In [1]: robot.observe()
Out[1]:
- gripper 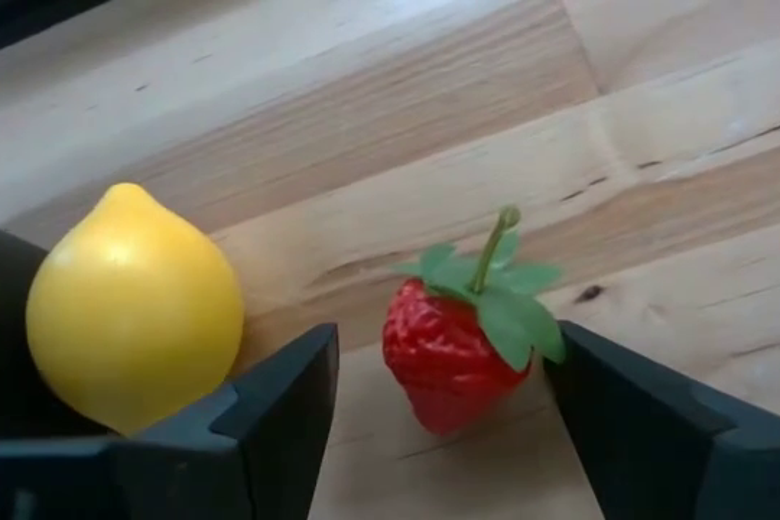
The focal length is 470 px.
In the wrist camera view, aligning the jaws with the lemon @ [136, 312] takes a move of 65 millimeters left and 13 millimeters up.
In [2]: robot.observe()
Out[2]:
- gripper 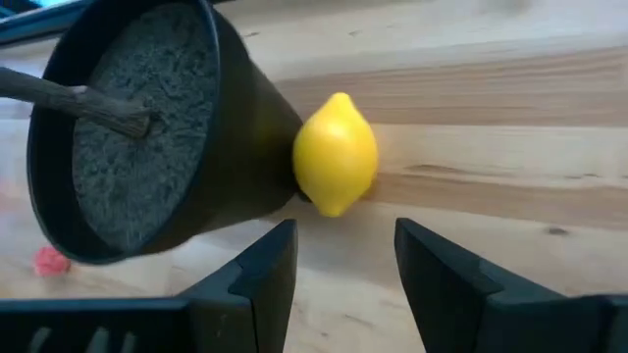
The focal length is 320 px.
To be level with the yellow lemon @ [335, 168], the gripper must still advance 48 millimeters.
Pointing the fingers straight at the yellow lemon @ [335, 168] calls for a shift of 4 millimeters left and 6 millimeters up.
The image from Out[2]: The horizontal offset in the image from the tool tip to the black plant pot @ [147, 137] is 87 millimeters left.
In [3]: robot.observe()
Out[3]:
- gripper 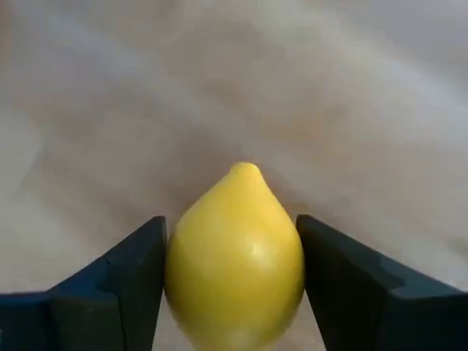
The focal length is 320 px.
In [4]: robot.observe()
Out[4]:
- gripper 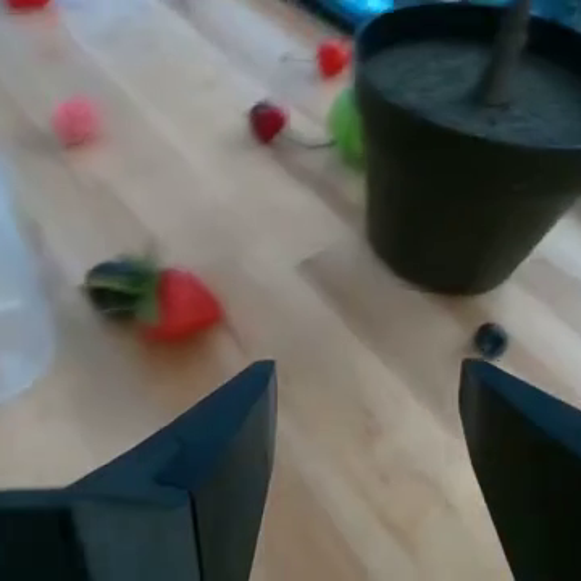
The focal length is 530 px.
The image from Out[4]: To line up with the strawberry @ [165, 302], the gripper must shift left.
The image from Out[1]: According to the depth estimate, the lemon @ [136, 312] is 94 millimeters from the camera.
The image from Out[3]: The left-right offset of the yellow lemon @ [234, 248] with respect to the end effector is 3 millimeters left.
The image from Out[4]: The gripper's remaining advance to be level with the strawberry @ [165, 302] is 98 millimeters.
